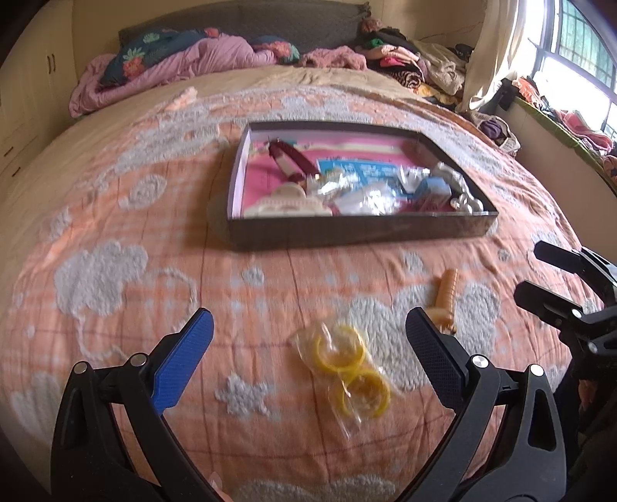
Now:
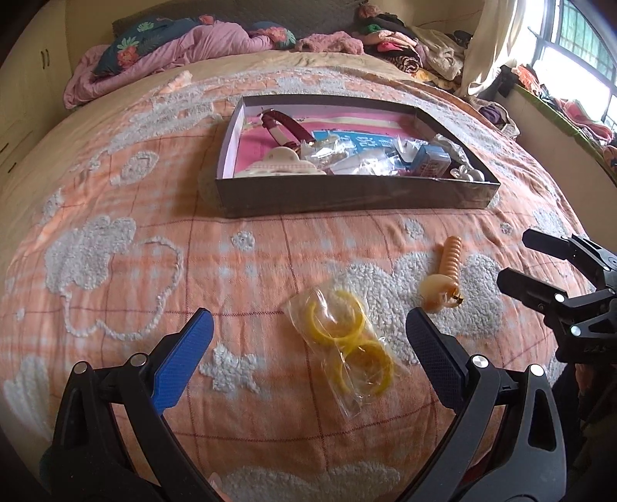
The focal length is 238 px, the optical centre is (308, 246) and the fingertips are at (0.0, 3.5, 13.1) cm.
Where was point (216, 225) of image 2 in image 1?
[227, 259]
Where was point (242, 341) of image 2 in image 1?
[254, 371]
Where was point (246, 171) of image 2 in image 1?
[255, 206]
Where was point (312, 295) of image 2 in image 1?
[318, 329]
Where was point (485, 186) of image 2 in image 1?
[484, 217]
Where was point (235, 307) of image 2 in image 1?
[247, 340]
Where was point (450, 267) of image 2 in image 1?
[446, 300]
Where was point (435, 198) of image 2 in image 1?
[435, 229]
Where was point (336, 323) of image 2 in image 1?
[339, 354]
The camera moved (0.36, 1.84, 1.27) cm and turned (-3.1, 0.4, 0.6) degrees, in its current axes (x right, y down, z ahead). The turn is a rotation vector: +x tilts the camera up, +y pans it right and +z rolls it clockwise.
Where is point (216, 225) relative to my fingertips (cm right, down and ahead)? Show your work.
Match in image 1: (227, 259)
Lens distortion: too large to triangulate
Estimated depth ~ 18.3 cm
Right of the camera ~ -7.4 cm
Down from the camera ~ -1.7 cm
From the fingertips = (right, down, depth) - fingertips = (-7.4, -1.7, 18.3) - (0.0, 3.5, 13.1) = (-7.4, -5.2, 5.2) cm
Between the fingers? no
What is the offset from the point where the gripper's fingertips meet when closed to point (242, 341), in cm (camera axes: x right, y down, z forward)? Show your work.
Match in image 1: (254, 371)
Lens distortion: too large to triangulate
Estimated depth ~ 13.4 cm
Right of the camera ~ -4.0 cm
Down from the camera ~ 5.9 cm
From the fingertips = (right, down, depth) - fingertips = (-4.0, 5.9, 13.4) - (0.0, 3.5, 13.1) = (-4.0, 2.4, 0.3) cm
Between the fingers? no
